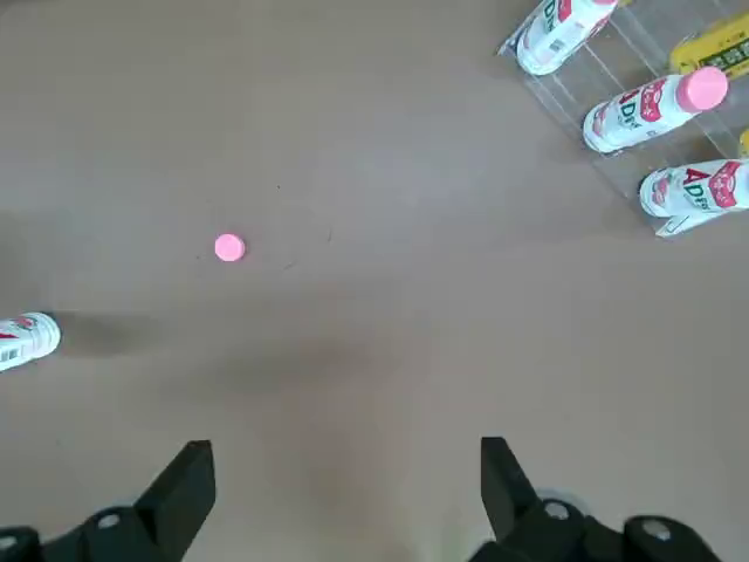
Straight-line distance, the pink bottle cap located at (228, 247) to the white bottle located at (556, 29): 483 millimeters.
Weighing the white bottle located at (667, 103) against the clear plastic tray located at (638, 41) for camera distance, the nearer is the white bottle.
